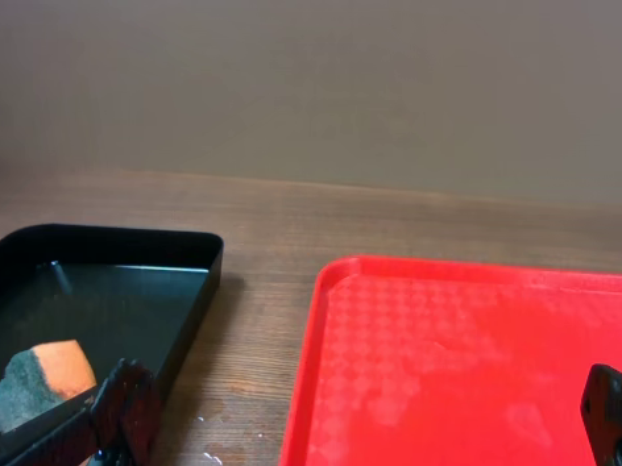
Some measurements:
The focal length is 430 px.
Operator: In the direction the gripper is pointing, how far off is the red tray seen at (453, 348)? (Unit: centimeters) Just the number.
Robot: 20.2
Operator: Could you work out how far sideways the hand needs to shift to line up with the red tray? (Unit: centimeters) Just the number. Count left as positive.
Robot: -6.8
Operator: How far does the TCP still need to travel forward to reach the level of the sponge? (Unit: centimeters) Just the number.
Robot: 11.0
